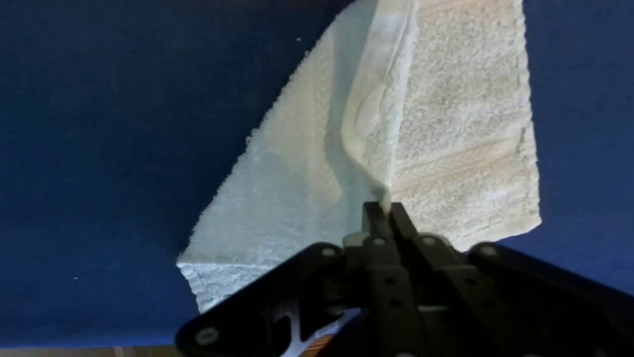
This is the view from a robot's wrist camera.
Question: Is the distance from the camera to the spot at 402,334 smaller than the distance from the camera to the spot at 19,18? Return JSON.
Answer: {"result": true}

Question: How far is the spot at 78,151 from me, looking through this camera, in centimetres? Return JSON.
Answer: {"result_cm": 20.8}

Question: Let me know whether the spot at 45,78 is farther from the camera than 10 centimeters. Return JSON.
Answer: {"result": true}

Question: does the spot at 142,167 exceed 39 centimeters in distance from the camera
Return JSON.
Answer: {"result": false}

